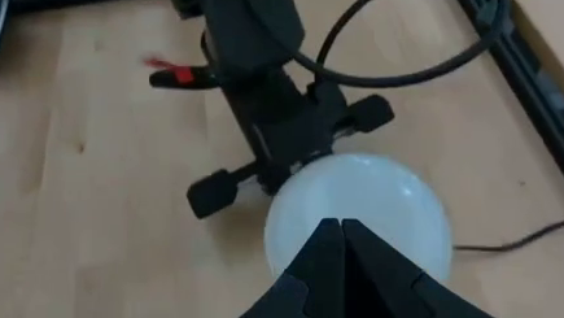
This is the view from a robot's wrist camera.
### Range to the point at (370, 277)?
roughly 7.4 cm

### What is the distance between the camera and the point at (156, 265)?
roughly 37.7 cm

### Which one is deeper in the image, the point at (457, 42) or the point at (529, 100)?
the point at (457, 42)

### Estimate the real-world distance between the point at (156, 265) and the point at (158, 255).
roughly 1.0 cm

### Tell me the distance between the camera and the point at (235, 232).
roughly 38.9 cm

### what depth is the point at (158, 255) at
roughly 38.2 cm

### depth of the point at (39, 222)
roughly 40.5 cm

